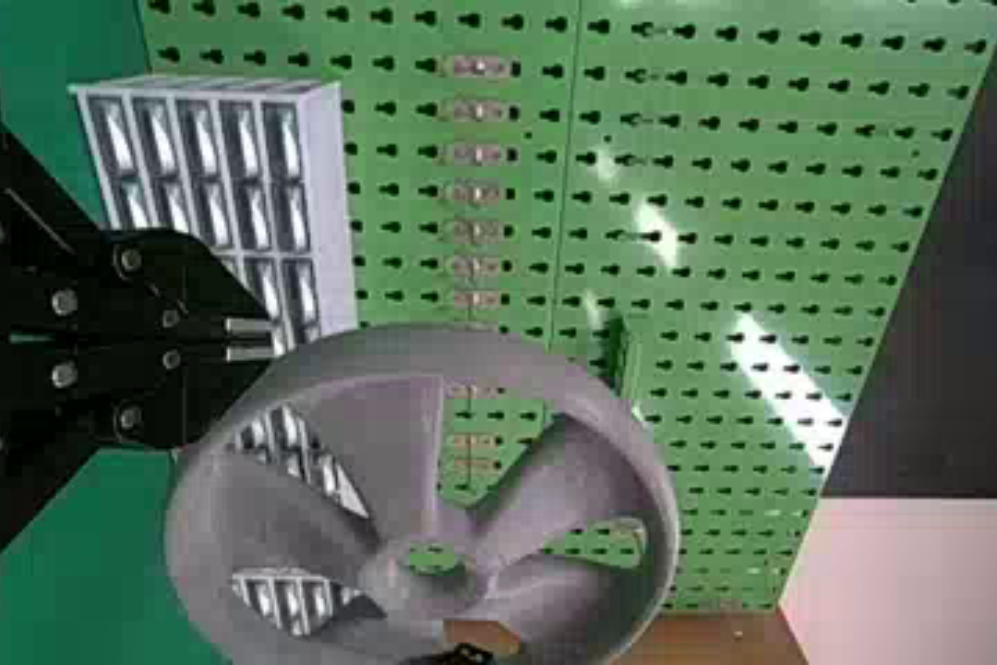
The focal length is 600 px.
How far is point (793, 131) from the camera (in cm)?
75.1
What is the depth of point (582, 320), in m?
0.861
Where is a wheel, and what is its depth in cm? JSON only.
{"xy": [361, 380], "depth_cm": 26.8}
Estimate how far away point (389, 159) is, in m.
0.748
